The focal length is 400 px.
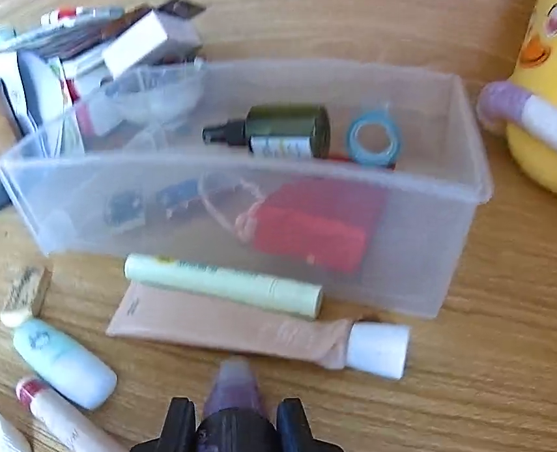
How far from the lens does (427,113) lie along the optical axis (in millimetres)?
270

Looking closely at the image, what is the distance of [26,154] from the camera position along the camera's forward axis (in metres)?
0.221

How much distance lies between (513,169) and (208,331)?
0.275 meters

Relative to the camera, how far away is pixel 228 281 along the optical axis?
190 millimetres

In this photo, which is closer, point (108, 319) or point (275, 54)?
point (108, 319)

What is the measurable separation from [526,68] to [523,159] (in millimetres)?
67

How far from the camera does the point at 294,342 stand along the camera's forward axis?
16.3cm

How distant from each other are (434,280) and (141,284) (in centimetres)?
14.6

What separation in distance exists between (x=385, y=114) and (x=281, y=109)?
74 millimetres

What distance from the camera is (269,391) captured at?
156 mm

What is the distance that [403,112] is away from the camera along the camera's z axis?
276 millimetres

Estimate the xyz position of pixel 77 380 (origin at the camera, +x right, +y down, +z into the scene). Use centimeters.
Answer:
(-8.8, 6.5, 15.0)

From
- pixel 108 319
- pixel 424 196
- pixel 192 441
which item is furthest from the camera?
pixel 108 319

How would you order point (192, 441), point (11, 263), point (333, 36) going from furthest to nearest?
1. point (333, 36)
2. point (11, 263)
3. point (192, 441)

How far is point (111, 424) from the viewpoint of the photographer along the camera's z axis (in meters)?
0.146

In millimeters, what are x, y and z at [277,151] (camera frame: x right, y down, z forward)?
(0, -53, 283)

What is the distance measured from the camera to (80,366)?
0.156m

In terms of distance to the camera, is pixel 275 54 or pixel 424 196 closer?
pixel 424 196

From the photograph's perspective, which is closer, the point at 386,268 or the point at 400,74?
the point at 386,268

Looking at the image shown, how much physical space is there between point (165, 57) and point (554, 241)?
370mm

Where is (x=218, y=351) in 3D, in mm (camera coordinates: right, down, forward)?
(-27, 57, 175)

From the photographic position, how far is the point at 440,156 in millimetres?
283

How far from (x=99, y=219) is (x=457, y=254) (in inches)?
7.19
